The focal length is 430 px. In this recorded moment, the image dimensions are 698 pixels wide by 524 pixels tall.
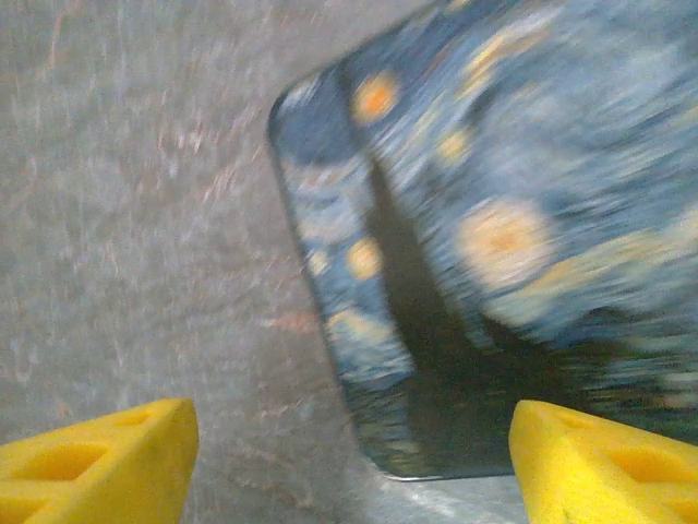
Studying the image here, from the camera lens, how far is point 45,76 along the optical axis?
0.32m

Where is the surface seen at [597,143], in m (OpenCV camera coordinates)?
(0.058, -0.027, 0.100)

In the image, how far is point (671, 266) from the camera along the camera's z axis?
9.6 cm

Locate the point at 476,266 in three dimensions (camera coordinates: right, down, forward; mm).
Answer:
(33, 2, 115)

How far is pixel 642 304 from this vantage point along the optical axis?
0.10 metres

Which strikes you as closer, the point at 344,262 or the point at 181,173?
the point at 344,262

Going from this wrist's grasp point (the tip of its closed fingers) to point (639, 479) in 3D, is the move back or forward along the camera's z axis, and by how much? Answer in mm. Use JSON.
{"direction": "back", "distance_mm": 22}

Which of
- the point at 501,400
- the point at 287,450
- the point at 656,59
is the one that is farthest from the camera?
the point at 287,450

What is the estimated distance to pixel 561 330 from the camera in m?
0.11

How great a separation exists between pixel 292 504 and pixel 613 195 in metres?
0.23

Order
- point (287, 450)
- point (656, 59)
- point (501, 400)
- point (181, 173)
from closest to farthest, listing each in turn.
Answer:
point (656, 59) → point (501, 400) → point (287, 450) → point (181, 173)

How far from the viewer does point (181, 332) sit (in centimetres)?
27.2

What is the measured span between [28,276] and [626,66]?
1.364 ft

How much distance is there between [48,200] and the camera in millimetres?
326

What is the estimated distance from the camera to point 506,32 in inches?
4.23

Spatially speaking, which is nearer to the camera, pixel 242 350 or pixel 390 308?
pixel 390 308

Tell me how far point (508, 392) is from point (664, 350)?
0.04 meters

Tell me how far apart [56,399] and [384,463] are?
1.075 feet

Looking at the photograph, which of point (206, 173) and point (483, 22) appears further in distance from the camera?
point (206, 173)

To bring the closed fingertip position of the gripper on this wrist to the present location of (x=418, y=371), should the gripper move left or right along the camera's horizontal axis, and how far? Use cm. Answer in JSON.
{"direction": "right", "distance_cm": 1.9}

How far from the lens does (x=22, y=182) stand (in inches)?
13.42

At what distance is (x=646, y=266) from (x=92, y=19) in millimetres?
356

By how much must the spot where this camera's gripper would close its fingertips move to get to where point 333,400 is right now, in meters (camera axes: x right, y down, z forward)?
(-0.011, 0.040, 0.132)

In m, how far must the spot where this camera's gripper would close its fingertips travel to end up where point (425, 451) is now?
0.04

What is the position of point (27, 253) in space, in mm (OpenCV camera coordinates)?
(-265, -4, 344)

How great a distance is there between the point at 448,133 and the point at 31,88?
361 mm

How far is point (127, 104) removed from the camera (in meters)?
0.28
